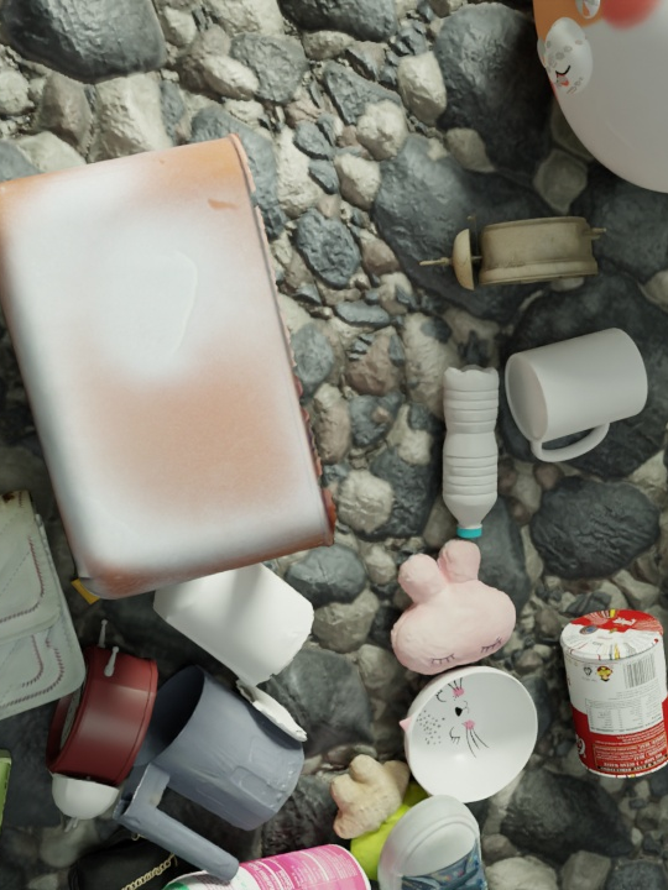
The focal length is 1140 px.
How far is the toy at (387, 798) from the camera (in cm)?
93.3
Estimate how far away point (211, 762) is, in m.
0.789
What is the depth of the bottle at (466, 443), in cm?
90.2
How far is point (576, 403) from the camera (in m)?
0.887
